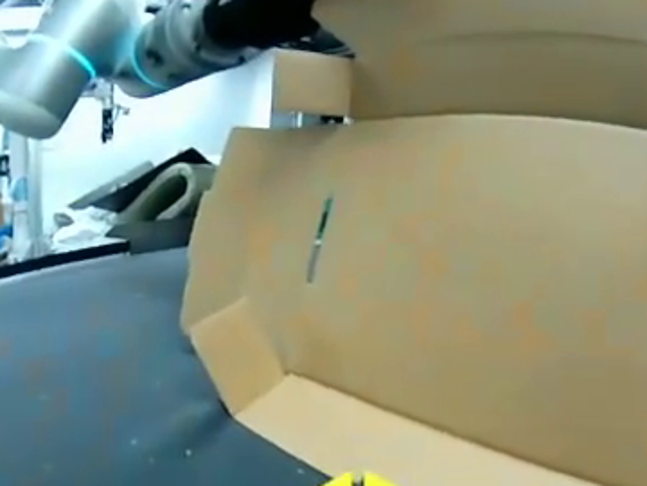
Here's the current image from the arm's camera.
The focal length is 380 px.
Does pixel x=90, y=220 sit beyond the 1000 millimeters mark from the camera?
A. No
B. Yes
B
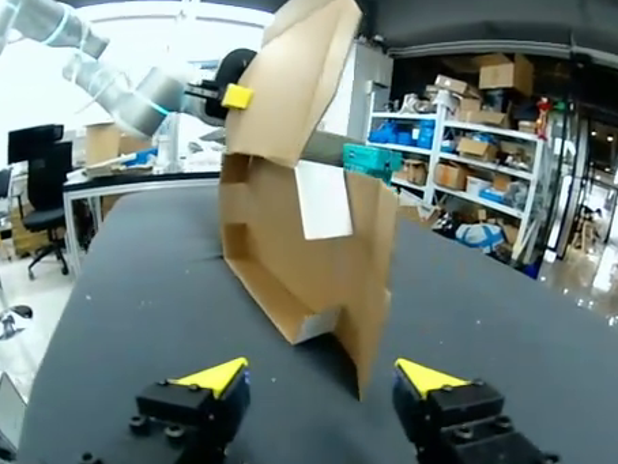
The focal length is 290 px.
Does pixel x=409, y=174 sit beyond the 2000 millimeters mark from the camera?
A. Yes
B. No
A
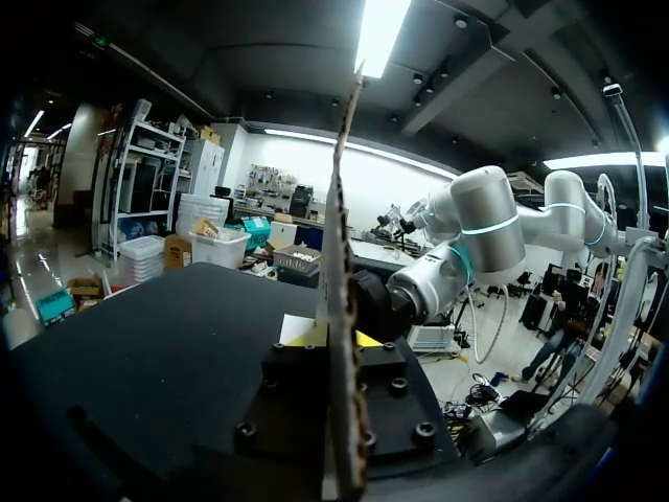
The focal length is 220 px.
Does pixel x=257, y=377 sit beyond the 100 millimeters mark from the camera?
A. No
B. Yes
B
